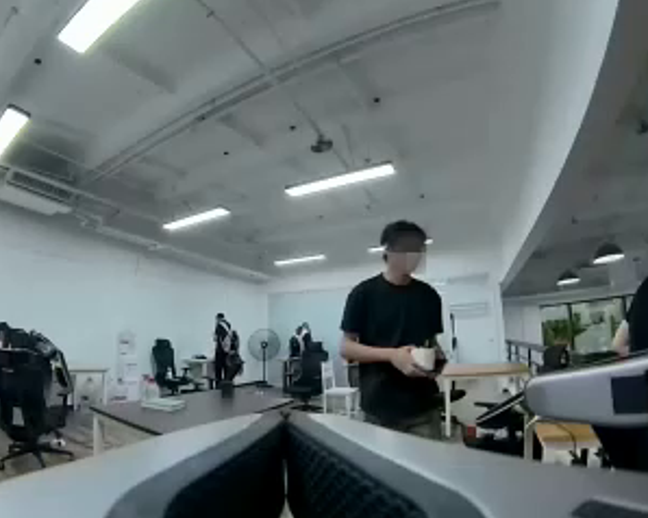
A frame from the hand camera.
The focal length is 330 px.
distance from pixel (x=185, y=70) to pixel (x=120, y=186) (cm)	257
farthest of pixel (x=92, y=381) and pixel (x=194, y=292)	pixel (x=194, y=292)
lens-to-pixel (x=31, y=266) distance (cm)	320
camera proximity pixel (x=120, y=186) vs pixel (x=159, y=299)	pixel (x=120, y=186)
